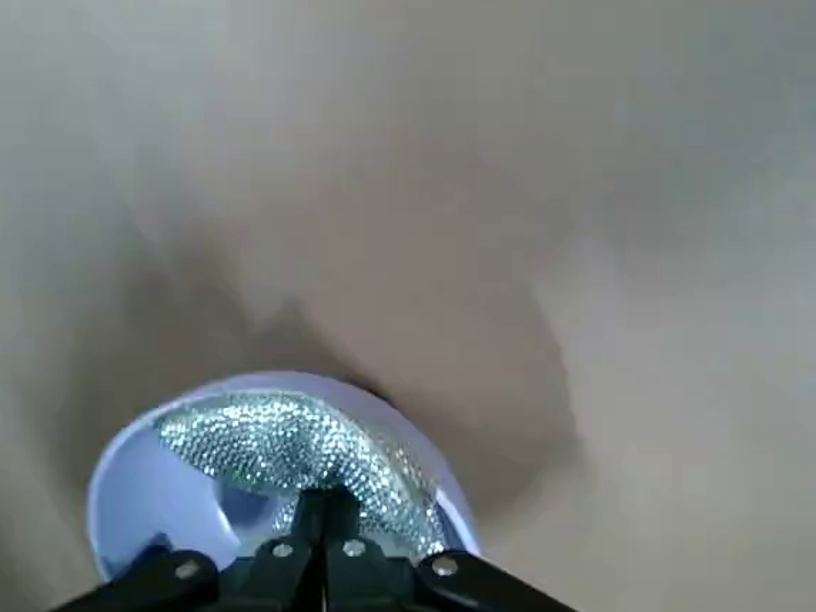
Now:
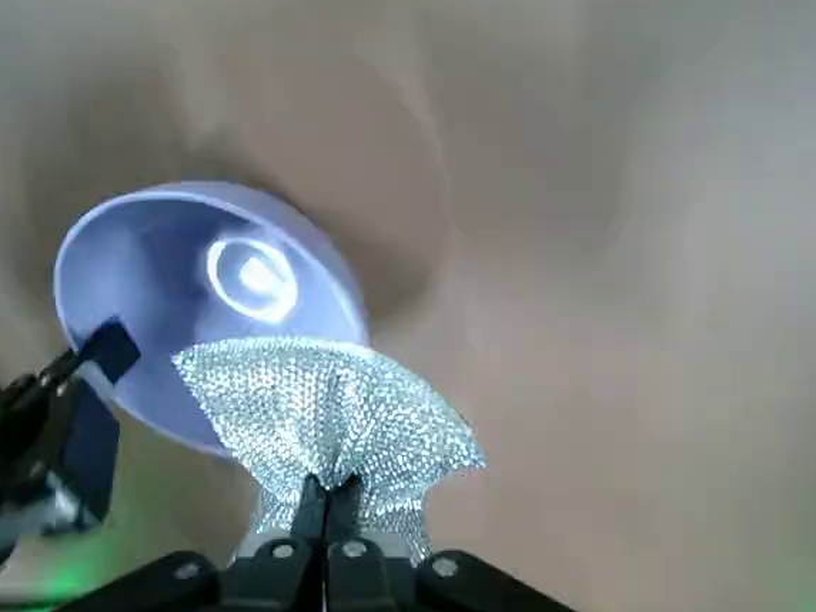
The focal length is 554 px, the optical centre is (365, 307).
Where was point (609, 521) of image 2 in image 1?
out of view
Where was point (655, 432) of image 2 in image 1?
out of view
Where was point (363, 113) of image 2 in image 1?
[455, 280]
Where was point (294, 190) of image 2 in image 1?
[375, 372]
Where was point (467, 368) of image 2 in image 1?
[607, 575]
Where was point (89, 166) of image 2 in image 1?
[141, 358]
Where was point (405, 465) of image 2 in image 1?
moved
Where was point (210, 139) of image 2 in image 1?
[275, 321]
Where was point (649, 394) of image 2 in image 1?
out of view
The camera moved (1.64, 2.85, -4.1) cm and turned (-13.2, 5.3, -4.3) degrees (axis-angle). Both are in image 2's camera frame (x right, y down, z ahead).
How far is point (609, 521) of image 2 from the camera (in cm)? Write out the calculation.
In image 1: out of view, so can't triangulate
Estimated depth ≈ 34.4 cm
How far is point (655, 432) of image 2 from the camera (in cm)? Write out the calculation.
In image 1: out of view, so can't triangulate
Estimated depth ≈ 29.5 cm
